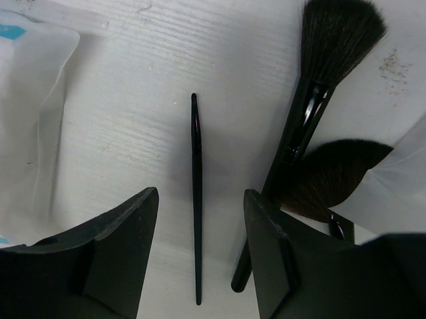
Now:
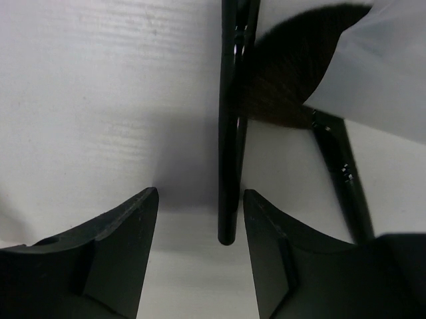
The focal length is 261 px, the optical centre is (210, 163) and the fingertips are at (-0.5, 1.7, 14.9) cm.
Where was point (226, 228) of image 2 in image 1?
[241, 277]
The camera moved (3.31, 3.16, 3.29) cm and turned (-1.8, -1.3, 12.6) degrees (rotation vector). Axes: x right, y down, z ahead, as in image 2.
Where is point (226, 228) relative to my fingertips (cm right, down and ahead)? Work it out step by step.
In image 1: (241, 277)
Lens distortion: small
Without the rotation = (241, 277) rotated by (1.8, 1.3, -12.6) degrees = (270, 258)
Parallax in x = 270 - 226 = 44 px
Pixels from centre = 270 - 210 = 60 px
Depth = (focal length * move right - pixels from centre * move ahead) / parallax = (261 * 3.31 - 60 * 3.29) / 44 = (863.91 - 197.4) / 44 = 666.51 / 44 = 15.1 cm
Right of the camera = (x - centre x) * depth / focal length = (226 - 210) * 15.1 / 261 = 0.9 cm
Down from the camera = (y - centre y) * depth / focal length = (228 - 163) * 15.1 / 261 = 3.8 cm
Offset = (right, down, depth) - fingertips = (0.9, 3.8, 15.1) - (-0.5, 1.7, 14.9) = (1.4, 2.1, 0.2) cm
Between the fingers? maybe
